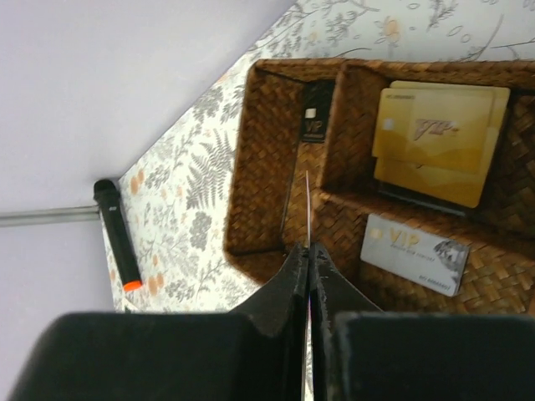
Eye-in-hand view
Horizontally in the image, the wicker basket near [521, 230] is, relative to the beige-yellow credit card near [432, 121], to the right.
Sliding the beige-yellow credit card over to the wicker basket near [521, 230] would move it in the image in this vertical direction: down.
